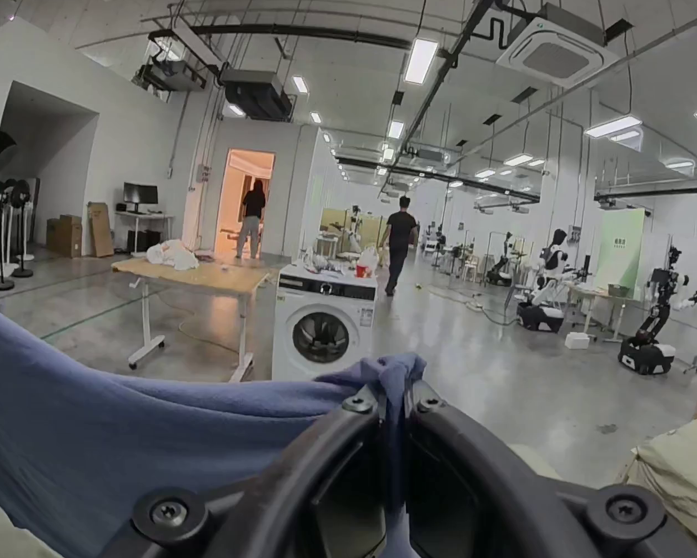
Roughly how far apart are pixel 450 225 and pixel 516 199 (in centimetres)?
187.8

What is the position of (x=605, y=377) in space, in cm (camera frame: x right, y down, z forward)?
(256.1, 110.9, 240.9)

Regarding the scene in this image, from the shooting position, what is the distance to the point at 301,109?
813.3 cm

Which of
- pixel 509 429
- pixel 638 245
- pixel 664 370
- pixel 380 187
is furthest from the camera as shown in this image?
pixel 380 187

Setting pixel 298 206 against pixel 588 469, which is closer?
pixel 588 469

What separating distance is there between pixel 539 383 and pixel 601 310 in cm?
332.2

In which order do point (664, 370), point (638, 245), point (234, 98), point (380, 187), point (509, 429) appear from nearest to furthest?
point (509, 429), point (664, 370), point (638, 245), point (234, 98), point (380, 187)

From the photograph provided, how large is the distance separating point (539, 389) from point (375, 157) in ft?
22.895

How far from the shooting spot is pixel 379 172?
7.548 meters

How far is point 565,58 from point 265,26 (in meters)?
3.867

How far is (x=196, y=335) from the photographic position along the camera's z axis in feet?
8.643

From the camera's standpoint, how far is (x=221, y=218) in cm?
714.4

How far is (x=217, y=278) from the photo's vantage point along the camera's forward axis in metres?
1.893

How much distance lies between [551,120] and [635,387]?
599.6 centimetres

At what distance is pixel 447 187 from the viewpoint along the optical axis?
23.822ft

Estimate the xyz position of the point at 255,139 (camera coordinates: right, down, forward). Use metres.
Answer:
(-2.121, -2.948, 6.284)

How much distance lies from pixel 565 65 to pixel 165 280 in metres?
3.995

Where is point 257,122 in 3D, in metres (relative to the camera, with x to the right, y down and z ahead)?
(-2.089, -3.318, 6.210)

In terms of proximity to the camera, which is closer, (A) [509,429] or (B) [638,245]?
(A) [509,429]

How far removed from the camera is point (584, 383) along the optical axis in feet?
7.664

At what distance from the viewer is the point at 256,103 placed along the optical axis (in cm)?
525.4

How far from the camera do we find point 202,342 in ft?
8.291
